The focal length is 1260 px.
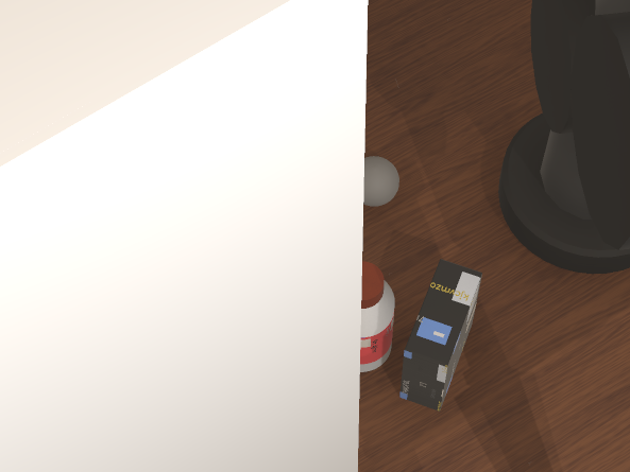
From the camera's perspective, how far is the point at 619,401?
0.92 meters

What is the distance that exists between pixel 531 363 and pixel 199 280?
498mm

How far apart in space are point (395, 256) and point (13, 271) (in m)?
0.60

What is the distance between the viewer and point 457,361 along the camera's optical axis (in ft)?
3.03

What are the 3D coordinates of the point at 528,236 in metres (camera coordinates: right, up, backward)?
(0.164, 0.000, -0.963)

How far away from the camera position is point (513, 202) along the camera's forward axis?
965 mm

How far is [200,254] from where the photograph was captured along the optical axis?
1.555 ft

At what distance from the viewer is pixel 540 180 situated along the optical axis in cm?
97.2

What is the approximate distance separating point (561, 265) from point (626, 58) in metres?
0.46

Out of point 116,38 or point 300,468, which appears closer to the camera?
point 116,38

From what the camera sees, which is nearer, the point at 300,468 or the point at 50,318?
the point at 50,318

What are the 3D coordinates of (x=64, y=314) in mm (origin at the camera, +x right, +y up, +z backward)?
(-89, -28, -445)

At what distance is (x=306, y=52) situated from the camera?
415 millimetres

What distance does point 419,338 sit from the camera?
0.85 m

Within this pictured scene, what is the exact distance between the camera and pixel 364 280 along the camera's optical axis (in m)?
0.85

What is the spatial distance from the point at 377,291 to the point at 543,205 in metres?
0.18
